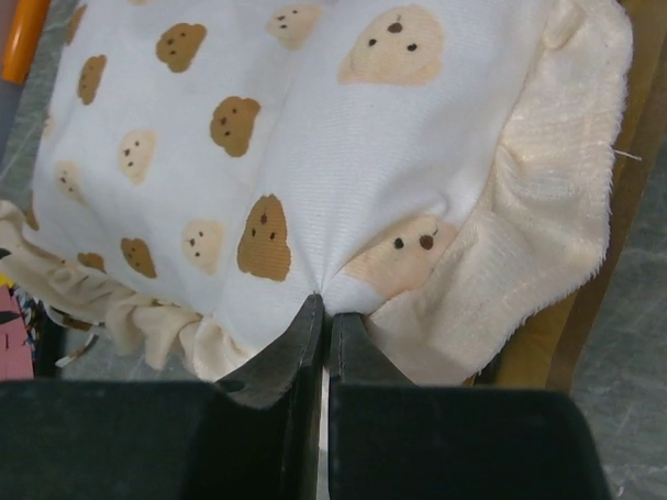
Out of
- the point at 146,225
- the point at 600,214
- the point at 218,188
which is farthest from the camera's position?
the point at 146,225

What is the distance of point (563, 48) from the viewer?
0.469 ft

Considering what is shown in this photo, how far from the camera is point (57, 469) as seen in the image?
1.20 inches

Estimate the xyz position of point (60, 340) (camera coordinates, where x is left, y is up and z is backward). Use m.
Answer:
(0.356, -0.118, -0.571)

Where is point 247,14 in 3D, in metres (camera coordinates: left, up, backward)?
(0.060, 0.166, -0.304)

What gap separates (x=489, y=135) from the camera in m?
0.141

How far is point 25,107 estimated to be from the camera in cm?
62.5

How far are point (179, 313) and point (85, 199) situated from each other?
12.4 centimetres

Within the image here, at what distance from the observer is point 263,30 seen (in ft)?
0.973

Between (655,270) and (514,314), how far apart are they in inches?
12.53

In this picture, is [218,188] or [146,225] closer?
[218,188]

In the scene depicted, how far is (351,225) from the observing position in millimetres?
132

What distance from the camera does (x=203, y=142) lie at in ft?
0.952

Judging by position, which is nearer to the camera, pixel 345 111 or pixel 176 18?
pixel 345 111

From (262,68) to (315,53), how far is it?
0.147m

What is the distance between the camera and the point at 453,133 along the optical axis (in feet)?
0.448

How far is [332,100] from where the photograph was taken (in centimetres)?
14.3

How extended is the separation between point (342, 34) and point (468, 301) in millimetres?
100

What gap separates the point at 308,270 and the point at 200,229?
0.592ft

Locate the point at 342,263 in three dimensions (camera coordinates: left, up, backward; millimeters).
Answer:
(-3, -4, -132)

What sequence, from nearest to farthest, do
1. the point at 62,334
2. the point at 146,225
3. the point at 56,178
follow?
the point at 146,225 < the point at 56,178 < the point at 62,334

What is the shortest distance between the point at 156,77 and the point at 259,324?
235mm
